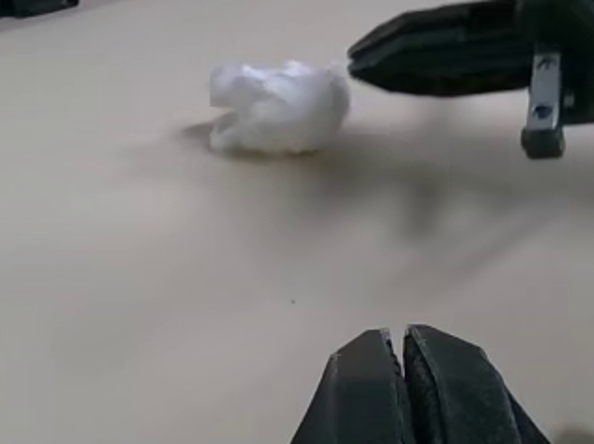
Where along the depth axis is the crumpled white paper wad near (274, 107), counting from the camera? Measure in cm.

29.2

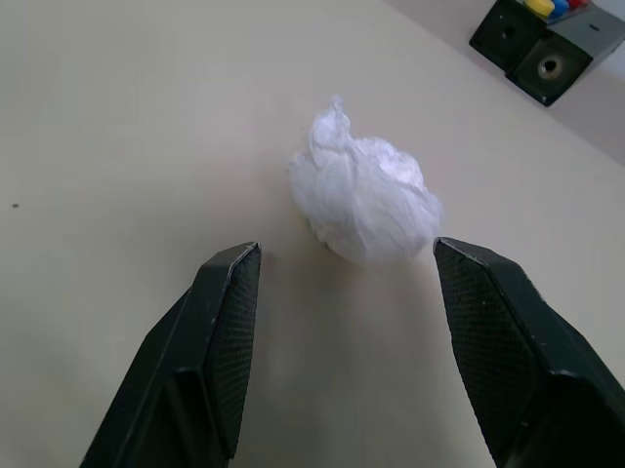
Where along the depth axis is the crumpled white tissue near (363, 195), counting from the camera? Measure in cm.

10.2

